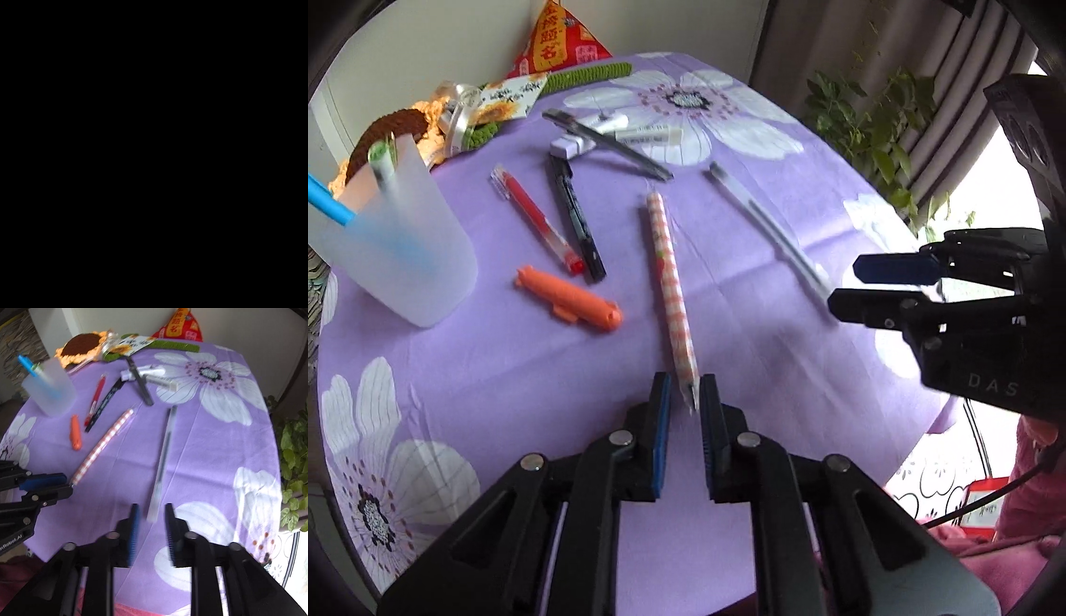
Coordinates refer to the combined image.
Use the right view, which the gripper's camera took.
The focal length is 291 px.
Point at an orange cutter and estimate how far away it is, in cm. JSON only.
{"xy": [569, 303], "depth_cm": 13.8}
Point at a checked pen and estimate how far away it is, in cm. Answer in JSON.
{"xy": [670, 284], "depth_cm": 15.3}
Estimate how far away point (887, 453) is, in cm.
12.8
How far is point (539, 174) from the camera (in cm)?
18.9
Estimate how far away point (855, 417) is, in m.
0.14
